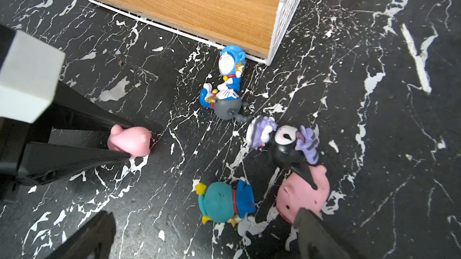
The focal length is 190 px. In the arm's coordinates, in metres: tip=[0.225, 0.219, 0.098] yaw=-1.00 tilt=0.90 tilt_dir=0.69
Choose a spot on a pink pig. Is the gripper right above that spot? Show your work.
Pink pig: at (304, 195)
Spot straight below the gripper: (218, 213)
Gap right in the image ≈ 0.067 m
Gap up in the image ≈ 0.014 m
Image right, in the arm's axes = (cos(yaw), sin(yaw)) = (cos(-1.00), sin(-1.00)) = (0.540, -0.841)
Image up, in the arm's axes = (-sin(yaw), cos(yaw)) = (0.841, 0.540)
Move = gap right × image right + gap up × image up = 0.067 × (0.540, -0.841) + 0.014 × (0.841, 0.540) = (0.048, -0.049) m
New position = tip + move = (0.225, 0.219) + (0.048, -0.049) = (0.273, 0.170) m
Length of the move = √(0.048² + (-0.049)²) = 0.069 m
Lined up (within 0.02 m)? 0.069 ≥ 0.02, so no
